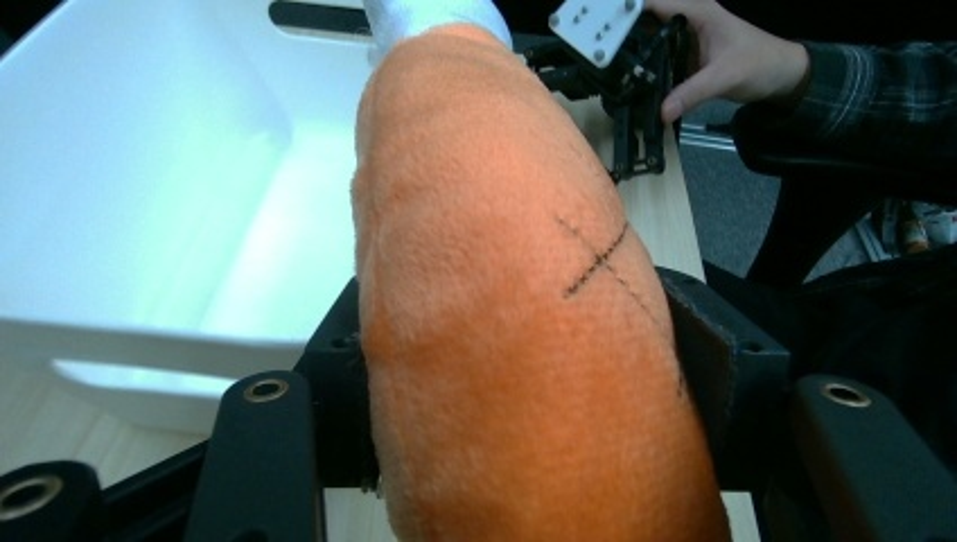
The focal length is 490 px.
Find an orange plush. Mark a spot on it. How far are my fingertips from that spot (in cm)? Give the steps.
Where the fingertips would meet: pixel (520, 303), depth ≈ 11.4 cm
Orange plush: pixel (520, 328), depth ≈ 6.2 cm
Ahead = object depth - fingertip depth = 6.2 - 11.4 = -5.2 cm
Right of the fingertips ≈ -0.4 cm
Down from the fingertips ≈ 0.0 cm
Distance = √(ahead² + right² + down²) = √((-5.2)² + (-0.4)² + 0.0²) = 5.2 cm
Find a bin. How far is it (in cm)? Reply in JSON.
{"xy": [145, 204], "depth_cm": 29.3}
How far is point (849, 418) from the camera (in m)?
0.061
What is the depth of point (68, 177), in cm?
24.0
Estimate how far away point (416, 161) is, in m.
0.072
